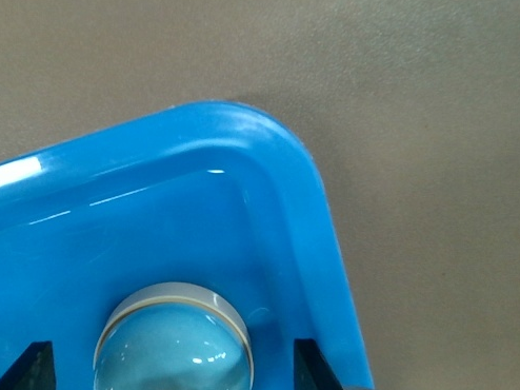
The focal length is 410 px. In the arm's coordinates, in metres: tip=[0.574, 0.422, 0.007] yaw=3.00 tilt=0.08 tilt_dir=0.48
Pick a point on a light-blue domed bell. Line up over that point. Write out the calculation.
Light-blue domed bell: pixel (173, 351)
Going straight down, the gripper lands at: (173, 347)
Gap right in the image ≈ 0.003 m
Gap up in the image ≈ 0.012 m
Image right, in the arm's axes = (cos(yaw), sin(yaw)) = (cos(3.00), sin(3.00)) = (-0.990, 0.141)
Image up, in the arm's axes = (-sin(yaw), cos(yaw)) = (-0.141, -0.990)
Move = gap right × image right + gap up × image up = 0.003 × (-0.990, 0.141) + 0.012 × (-0.141, -0.990) = (-0.005, -0.011) m
Goal = tip + move = (0.574, 0.422) + (-0.005, -0.011) = (0.569, 0.411) m
Distance to move = √((-0.005)² + (-0.011)²) = 0.012 m
Lined up before moving (within 0.02 m)? 0.012 < 0.02, so yes
